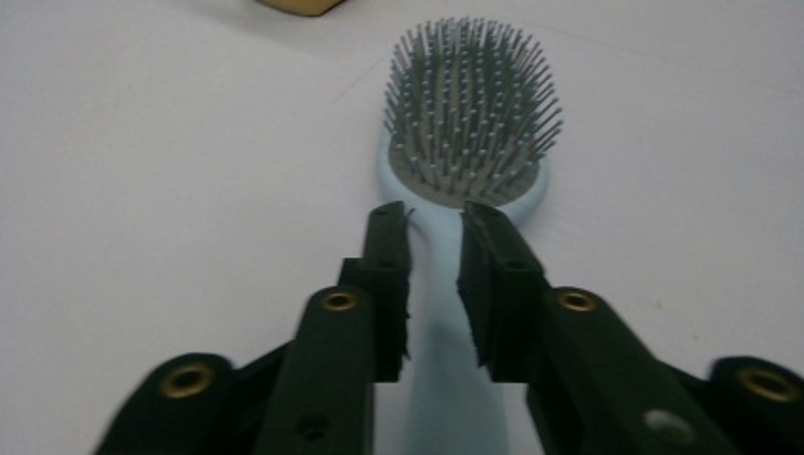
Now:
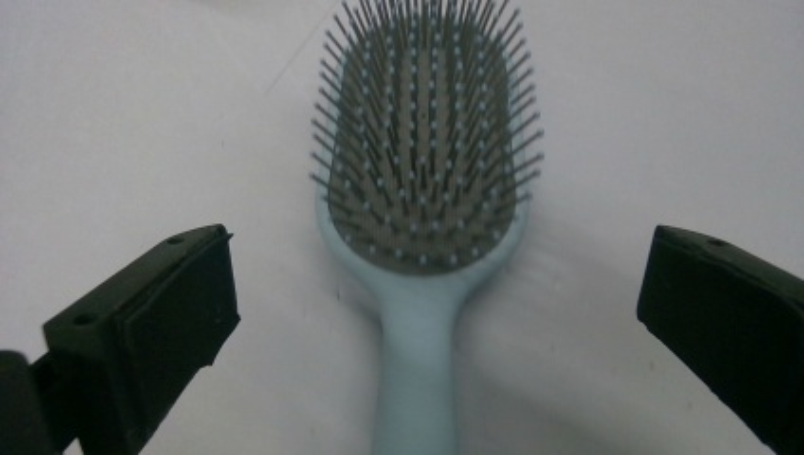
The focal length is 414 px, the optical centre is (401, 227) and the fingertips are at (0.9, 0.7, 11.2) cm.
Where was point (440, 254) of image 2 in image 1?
[480, 192]
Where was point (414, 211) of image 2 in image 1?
[458, 159]
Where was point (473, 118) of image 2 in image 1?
[506, 102]
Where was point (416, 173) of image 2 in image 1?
[461, 135]
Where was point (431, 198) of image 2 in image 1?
[472, 150]
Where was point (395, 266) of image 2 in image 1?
[442, 200]
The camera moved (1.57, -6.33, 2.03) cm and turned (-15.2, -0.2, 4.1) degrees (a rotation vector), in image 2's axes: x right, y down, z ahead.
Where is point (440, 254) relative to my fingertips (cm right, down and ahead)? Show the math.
Match in image 1: (480, 192)
Lens distortion: small
Without the rotation = (480, 192) rotated by (15.2, 0.2, -4.1) degrees = (480, 70)
Shift in y = 70 − 254 = -184 px
Pixels from centre = 70 − 227 = -157 px
Depth = (focal length × move down − pixels from centre × move ahead) / shift = (414 × (-6.33) − (-157) × 2.03) / (-184) = (-2620.62 − (-318.71)) / (-184) = -2301.91 / (-184) = 12.5 cm
Right of the camera = (x − centre x) × depth / focal length = (440 − 401) × 12.5 / 414 = 1.2 cm
Down from the camera = (y − centre y) × depth / focal length = (254 − 227) × 12.5 / 414 = 0.8 cm
Offset = (right, down, depth) − fingertips = (1.2, 0.8, 12.5) − (0.9, 0.7, 11.2) = (0.3, 0.1, 1.3) cm
Would closing now pinch that exact spot? maybe
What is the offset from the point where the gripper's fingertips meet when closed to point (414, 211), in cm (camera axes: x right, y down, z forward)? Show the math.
Match in image 1: (458, 159)
Lens distortion: small
Without the rotation = (458, 159) rotated by (15.2, 0.2, -4.1) degrees = (455, 34)
Shift in y = 34 − 211 = -177 px
Pixels from centre = 34 − 227 = -193 px
Depth = (focal length × move down − pixels from centre × move ahead) / shift = (414 × (-6.33) − (-193) × 2.03) / (-177) = (-2620.62 − (-391.79)) / (-177) = -2228.83 / (-177) = 12.6 cm
Right of the camera = (x − centre x) × depth / focal length = (414 − 401) × 12.6 / 414 = 0.4 cm
Down from the camera = (y − centre y) × depth / focal length = (211 − 227) × 12.6 / 414 = -0.5 cm
Offset = (right, down, depth) − fingertips = (0.4, -0.5, 12.6) − (0.9, 0.7, 11.2) = (-0.5, -1.2, 1.4) cm
Would closing now pinch that exact spot? no
